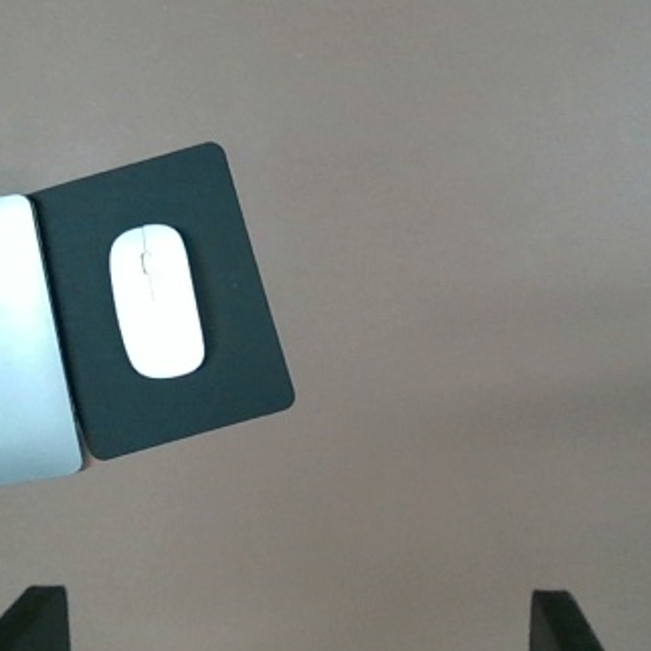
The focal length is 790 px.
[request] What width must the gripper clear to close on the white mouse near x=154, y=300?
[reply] About 5.8 centimetres across.
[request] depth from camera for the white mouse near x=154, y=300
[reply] Roughly 57.2 centimetres.
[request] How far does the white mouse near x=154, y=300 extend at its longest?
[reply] My estimate is 11.2 centimetres.
